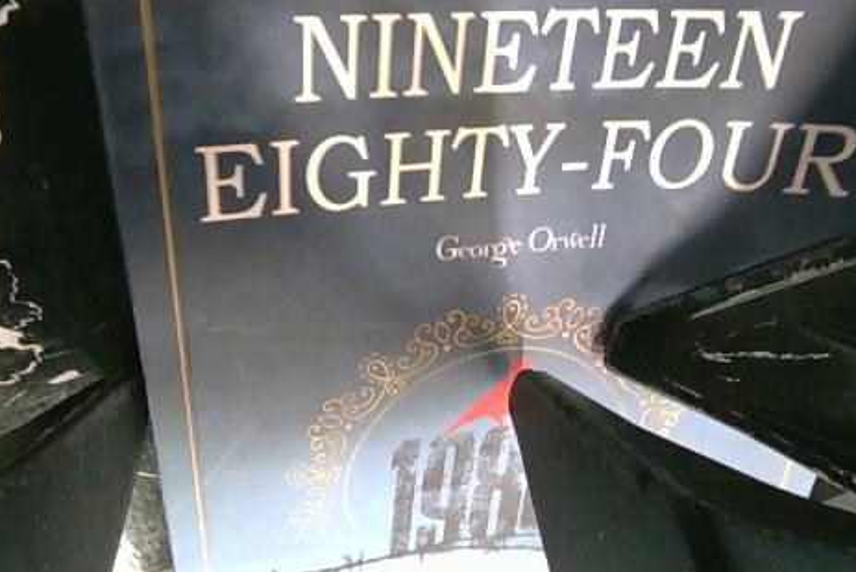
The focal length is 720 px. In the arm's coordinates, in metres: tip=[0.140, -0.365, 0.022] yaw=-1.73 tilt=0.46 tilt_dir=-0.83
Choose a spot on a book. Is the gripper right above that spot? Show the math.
Book: at (444, 106)
Spot straight below the gripper: (333, 392)
Error right in the image ≈ 0.017 m
Error up in the image ≈ 0.059 m
Image right, in the arm's axes = (cos(yaw), sin(yaw)) = (cos(-1.73), sin(-1.73)) = (-0.159, -0.987)
Image up, in the arm's axes = (-sin(yaw), cos(yaw)) = (0.987, -0.159)
Move = error right × image right + error up × image up = 0.017 × (-0.159, -0.987) + 0.059 × (0.987, -0.159) = (0.056, -0.026) m
Goal = tip + move = (0.140, -0.365) + (0.056, -0.026) = (0.196, -0.391) m
Distance to move = √(0.056² + (-0.026)²) = 0.062 m
Lined up (within 0.02 m)? 0.062 ≥ 0.02, so no
